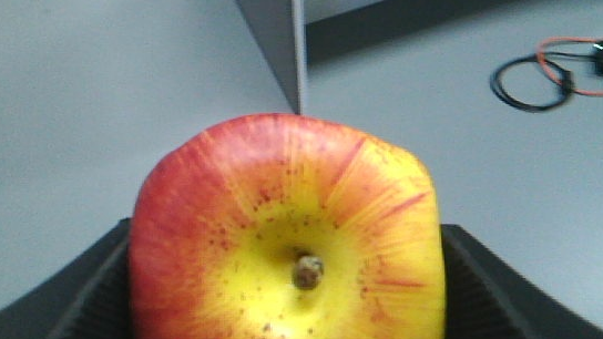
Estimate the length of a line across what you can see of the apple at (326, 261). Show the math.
Actual size: about 6.3 cm
Opposite edges: (131, 261), (442, 261)
Size in the image = 442 - 131 = 311 px
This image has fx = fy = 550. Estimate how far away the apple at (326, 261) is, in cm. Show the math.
Distance = focal length * actual size / size in the image = 550 * 6.3 / 311 = 11.1 cm
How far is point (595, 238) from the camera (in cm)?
116.1
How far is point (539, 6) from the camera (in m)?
1.600
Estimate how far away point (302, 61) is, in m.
1.233
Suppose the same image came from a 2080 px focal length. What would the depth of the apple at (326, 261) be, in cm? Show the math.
Distance = focal length * actual size / size in the image = 2080 * 6.3 / 311 = 42.1 cm
